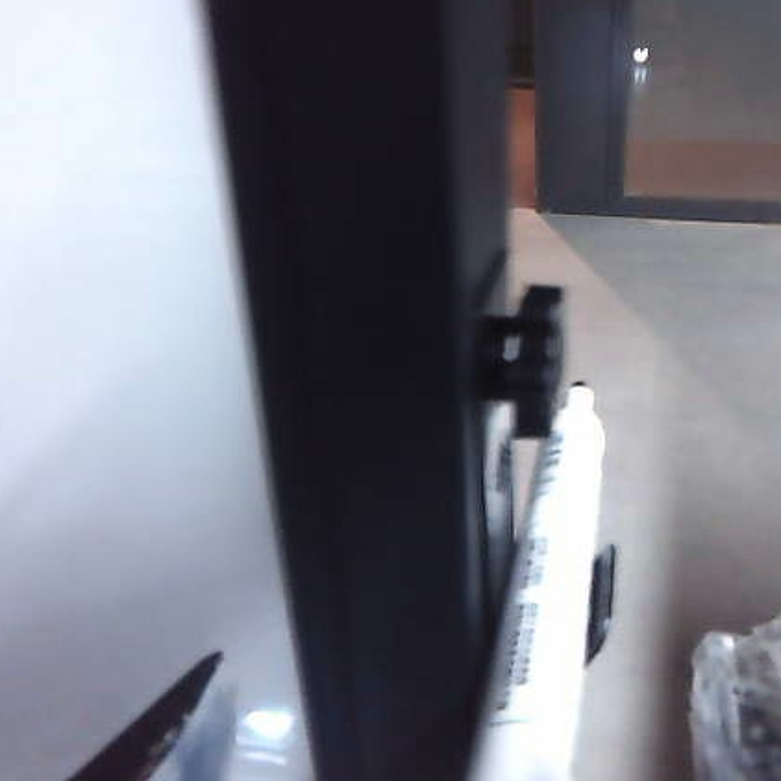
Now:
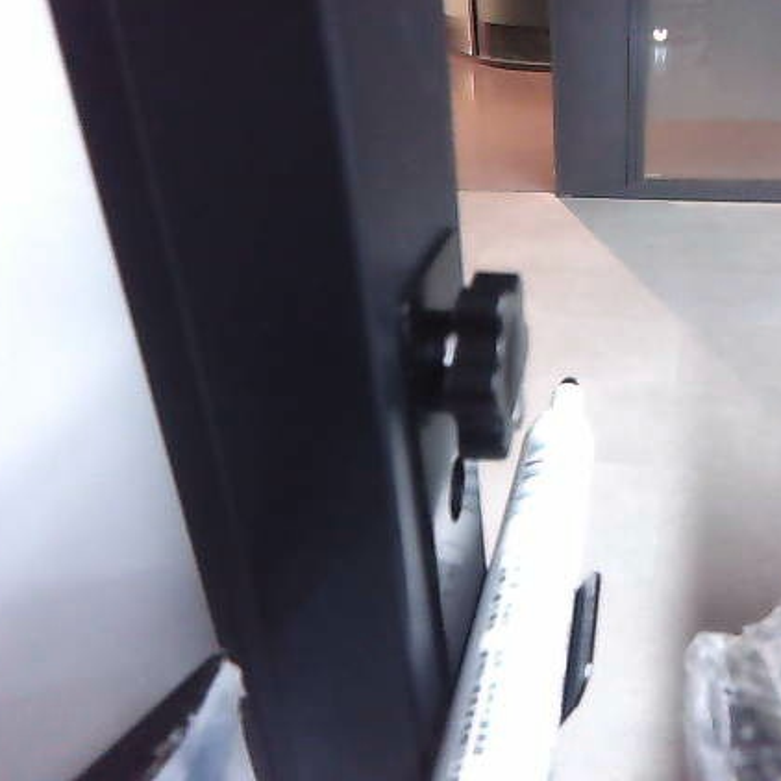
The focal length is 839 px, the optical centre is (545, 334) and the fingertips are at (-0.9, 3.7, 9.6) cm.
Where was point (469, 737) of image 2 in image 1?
[513, 670]
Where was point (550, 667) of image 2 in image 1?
[576, 619]
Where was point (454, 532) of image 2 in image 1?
[495, 508]
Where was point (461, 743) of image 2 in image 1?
[507, 675]
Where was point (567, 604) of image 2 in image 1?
[587, 571]
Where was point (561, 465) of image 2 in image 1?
[580, 455]
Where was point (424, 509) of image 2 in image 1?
[481, 482]
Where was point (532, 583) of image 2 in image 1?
[556, 552]
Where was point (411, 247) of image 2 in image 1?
[481, 260]
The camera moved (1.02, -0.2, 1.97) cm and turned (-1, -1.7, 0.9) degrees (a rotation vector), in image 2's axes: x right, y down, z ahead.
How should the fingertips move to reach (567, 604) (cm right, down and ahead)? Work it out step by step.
Same point in image 1: (587, 571)
Lens distortion: small
With the camera's turn undone = (587, 571) rotated by (1, 1.7, -0.9) degrees = (615, 555)
Parallax in y = 555 - 604 = -49 px
Pixels from centre = 555 - 334 = 221 px
Depth = (focal length · move down - pixels from centre · move ahead) / parallax = (839 · (-0.2) - 221 · 1.97) / (-49) = (-167.8 - 435.37) / (-49) = -603.17 / (-49) = 12.3 cm
Right of the camera = (x - centre x) · depth / focal length = (567 - 545) · 12.3 / 839 = 0.3 cm
Down from the camera = (y - centre y) · depth / focal length = (604 - 334) · 12.3 / 839 = 4.0 cm
From the fingertips = (right, down, depth) - fingertips = (0.3, 4.0, 12.3) - (-0.9, 3.7, 9.6) = (1.2, 0.3, 2.7) cm
If I closed now, would that point be between the fingertips? no
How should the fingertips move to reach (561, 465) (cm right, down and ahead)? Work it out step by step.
Same point in image 1: (580, 455)
Lens distortion: small
With the camera's turn undone = (580, 455) rotated by (1, 1.7, -0.9) degrees = (607, 440)
Parallax in x = 607 - 561 = 46 px
Pixels from centre = 607 - 545 = 62 px
Depth = (focal length · move right - pixels from centre · move ahead) / parallax = (839 · 1.02 - 62 · 1.97) / 46 = (855.78 - 122.14) / 46 = 733.64 / 46 = 15.9 cm
Right of the camera = (x - centre x) · depth / focal length = (561 - 545) · 15.9 / 839 = 0.3 cm
Down from the camera = (y - centre y) · depth / focal length = (465 - 334) · 15.9 / 839 = 2.5 cm
From the fingertips = (right, down, depth) - fingertips = (0.3, 2.5, 15.9) - (-0.9, 3.7, 9.6) = (1.2, -1.2, 6.3) cm
If I closed now, would that point be between the fingertips? no
